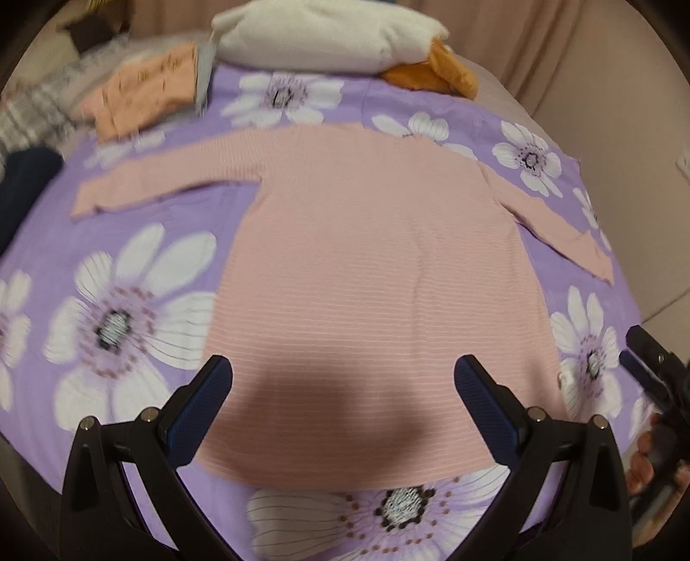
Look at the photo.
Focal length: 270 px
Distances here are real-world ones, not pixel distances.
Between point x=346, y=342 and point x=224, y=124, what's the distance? Measured point to point, point x=346, y=342 and point x=224, y=124 are 43.8 centimetres apart.
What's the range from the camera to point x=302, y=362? The camera is separated from point x=302, y=362 by 20.2 centimetres.
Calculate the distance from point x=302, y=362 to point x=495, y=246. Measured in 3D, the distance from point x=302, y=362 to point x=495, y=246 is 27.8 centimetres.
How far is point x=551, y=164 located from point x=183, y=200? The direct distance between point x=551, y=164 and point x=183, y=200 works out to 80.5 centimetres.
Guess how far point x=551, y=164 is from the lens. In this image, the depth of point x=551, y=164 is roughly 49.0 centimetres.
